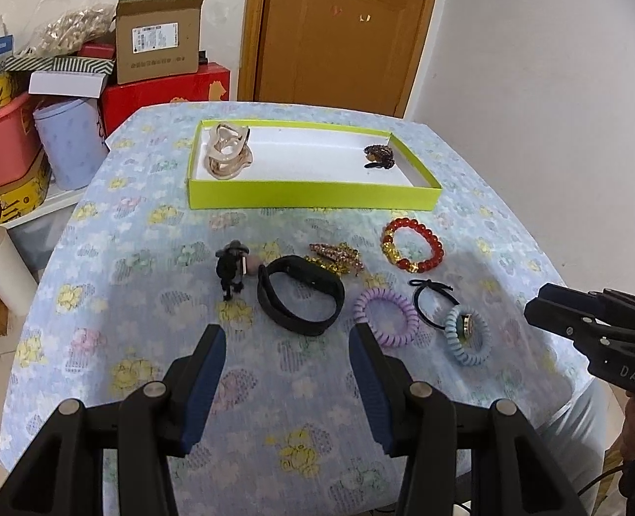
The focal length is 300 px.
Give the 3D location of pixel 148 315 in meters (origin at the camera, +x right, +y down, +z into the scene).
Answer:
(-0.117, 0.041, 0.185)

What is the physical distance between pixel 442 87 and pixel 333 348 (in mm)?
1565

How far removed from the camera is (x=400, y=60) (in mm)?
1198

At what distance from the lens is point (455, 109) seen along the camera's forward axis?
127.2 centimetres

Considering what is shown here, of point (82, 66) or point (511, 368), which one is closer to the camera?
point (511, 368)

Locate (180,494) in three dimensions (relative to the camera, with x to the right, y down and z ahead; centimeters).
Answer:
(-6.9, 12.8, 11.3)

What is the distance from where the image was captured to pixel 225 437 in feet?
0.472

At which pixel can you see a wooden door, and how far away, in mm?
(340, 12), 883 mm

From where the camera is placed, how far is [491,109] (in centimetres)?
111.2

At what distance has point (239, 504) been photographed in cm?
11.7

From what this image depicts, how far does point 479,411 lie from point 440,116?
5.332ft

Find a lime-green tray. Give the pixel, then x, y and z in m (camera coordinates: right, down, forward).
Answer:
[315, 198], at (-0.001, -0.059, 0.295)

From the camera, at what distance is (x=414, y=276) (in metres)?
0.267

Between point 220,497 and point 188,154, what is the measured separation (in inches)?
14.13

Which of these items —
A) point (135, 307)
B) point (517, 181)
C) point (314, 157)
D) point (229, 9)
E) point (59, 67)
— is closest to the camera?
point (135, 307)

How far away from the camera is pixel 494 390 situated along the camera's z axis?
196mm

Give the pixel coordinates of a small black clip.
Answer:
[230,268]

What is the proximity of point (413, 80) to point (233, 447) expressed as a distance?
165.3 cm

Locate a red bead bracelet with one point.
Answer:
(412, 245)

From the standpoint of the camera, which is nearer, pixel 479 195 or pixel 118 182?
pixel 118 182

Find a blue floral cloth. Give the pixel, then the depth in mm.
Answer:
(172, 337), 179 mm

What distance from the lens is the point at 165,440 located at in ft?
0.193

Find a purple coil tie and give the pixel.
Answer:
(385, 316)
